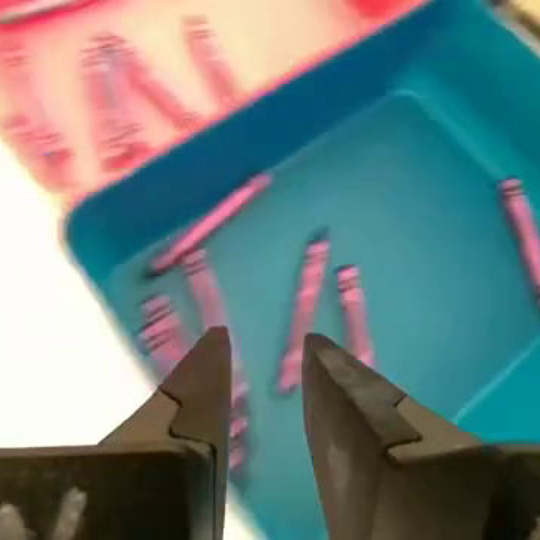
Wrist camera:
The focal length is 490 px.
Prompt: If the purple crayon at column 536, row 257 were picked up and set down at the blue tray at column 435, row 113, which way would it have moved across the image: left or right?
1: left
2: right
Response: 1

Prompt: Vertically in the image, from the blue tray at column 435, row 113 to the purple crayon: up or down?
1: up
2: down
Response: 2

Prompt: Is advancing the gripper 11cm enough to take its fingertips past the purple crayon?
1: Yes
2: No
Response: 2

